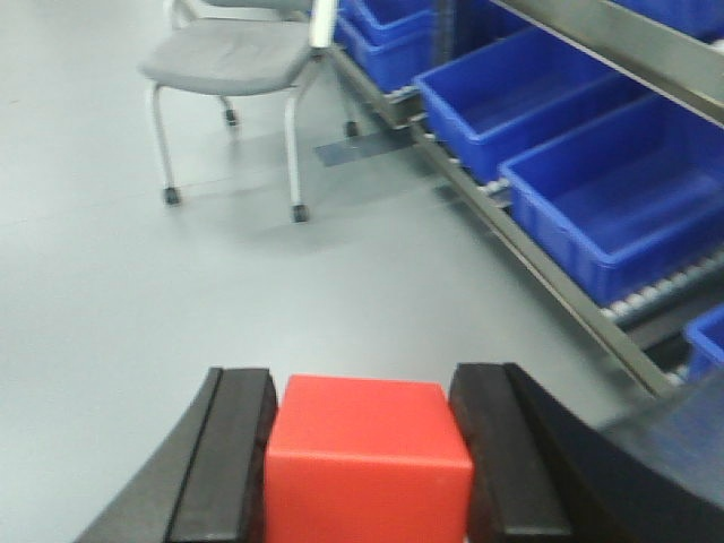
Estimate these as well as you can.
The red block at (368, 458) is how far from the camera?
[1] 0.06 m [2] 0.09 m
2
How far back from the lens is the point at (382, 222)?
[1] 1.66 m [2] 3.51 m [3] 7.40 m
1
What's the depth to the point at (442, 183)?
[1] 1.78 m [2] 7.81 m [3] 3.73 m [4] 16.36 m
1
What's the distance from my viewpoint to the point at (436, 370)?
[1] 0.62 m [2] 0.89 m [3] 1.28 m
3
distance from camera to the point at (122, 144)?
[1] 2.04 m [2] 4.05 m
1
